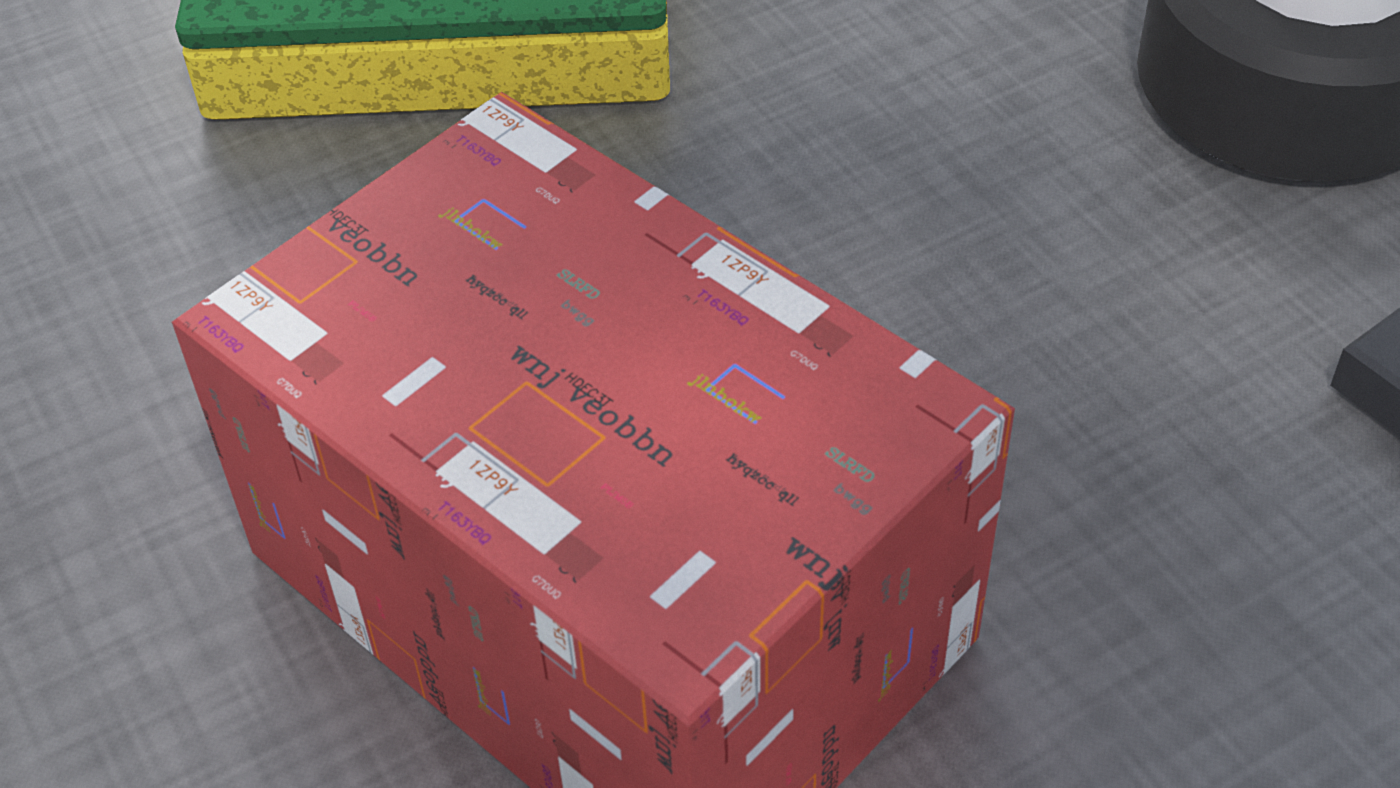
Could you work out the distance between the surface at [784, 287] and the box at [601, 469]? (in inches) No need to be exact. 2 in
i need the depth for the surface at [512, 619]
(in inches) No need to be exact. 11 in
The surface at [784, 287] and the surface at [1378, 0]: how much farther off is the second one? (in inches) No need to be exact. 3 in
